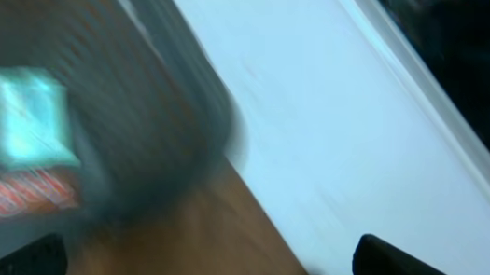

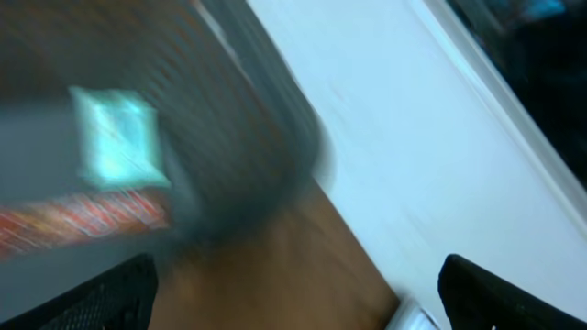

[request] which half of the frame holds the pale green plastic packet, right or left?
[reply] Left
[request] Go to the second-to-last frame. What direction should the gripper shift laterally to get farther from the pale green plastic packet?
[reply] Right
